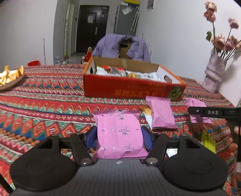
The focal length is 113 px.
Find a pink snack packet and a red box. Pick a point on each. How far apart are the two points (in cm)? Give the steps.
Pink snack packet: pixel (120, 133), depth ≈ 12.9 cm
Red box: pixel (129, 89), depth ≈ 31.3 cm
Difference across the image ≈ 7.5 cm
Depth difference = 31.3 - 12.9 = 18.4 cm
Distance = √(difference across the image² + depth difference²) = √(7.5² + 18.4²) = 19.9 cm
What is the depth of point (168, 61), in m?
1.268
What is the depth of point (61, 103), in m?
0.270
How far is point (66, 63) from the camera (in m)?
2.608
